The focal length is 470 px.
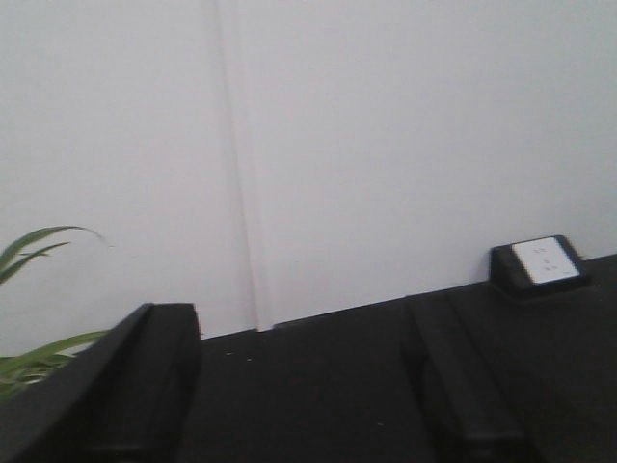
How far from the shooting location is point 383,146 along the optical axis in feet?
2.56

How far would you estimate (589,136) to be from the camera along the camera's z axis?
33.78 inches

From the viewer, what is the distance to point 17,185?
0.68m

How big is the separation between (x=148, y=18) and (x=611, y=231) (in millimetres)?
920

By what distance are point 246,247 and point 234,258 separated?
0.03 meters

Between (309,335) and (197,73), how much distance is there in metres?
0.45

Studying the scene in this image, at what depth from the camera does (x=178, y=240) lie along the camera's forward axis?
2.474ft

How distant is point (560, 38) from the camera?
0.79m

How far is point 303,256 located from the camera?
2.661 feet

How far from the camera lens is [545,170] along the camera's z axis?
860 mm

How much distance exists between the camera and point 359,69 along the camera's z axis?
28.90 inches

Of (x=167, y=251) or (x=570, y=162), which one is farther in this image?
(x=570, y=162)

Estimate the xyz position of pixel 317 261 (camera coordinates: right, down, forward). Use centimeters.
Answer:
(3.5, 8.6, 82.0)

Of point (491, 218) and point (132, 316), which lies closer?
point (132, 316)

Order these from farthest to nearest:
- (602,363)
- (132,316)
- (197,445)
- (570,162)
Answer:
(570,162) > (602,363) > (197,445) > (132,316)

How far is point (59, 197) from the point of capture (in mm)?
696

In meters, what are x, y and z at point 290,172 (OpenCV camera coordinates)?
(-0.011, -0.064, 0.760)

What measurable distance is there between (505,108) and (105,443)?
0.85 metres

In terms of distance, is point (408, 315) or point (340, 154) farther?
point (340, 154)

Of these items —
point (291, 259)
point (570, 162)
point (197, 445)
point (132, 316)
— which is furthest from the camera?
point (570, 162)

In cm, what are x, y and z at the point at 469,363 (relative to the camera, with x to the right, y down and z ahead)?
(3.3, 2.9, 9.2)

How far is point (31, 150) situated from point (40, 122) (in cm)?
4.4

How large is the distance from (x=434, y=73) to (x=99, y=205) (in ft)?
1.83
